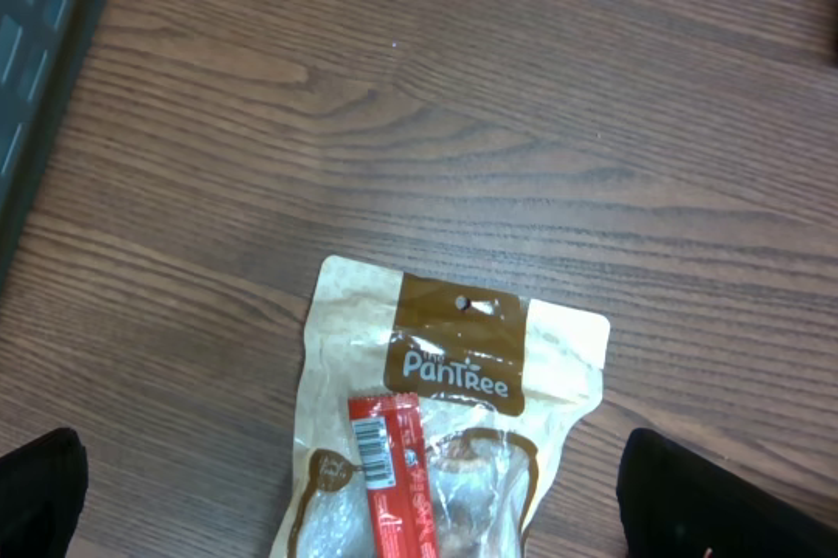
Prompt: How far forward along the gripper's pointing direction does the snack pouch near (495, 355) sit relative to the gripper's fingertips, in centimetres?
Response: approx. 14.3 centimetres

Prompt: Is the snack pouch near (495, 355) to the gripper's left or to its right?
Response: right

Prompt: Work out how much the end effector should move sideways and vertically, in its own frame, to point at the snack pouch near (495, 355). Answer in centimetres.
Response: right by 7.7 centimetres, then down by 7.5 centimetres

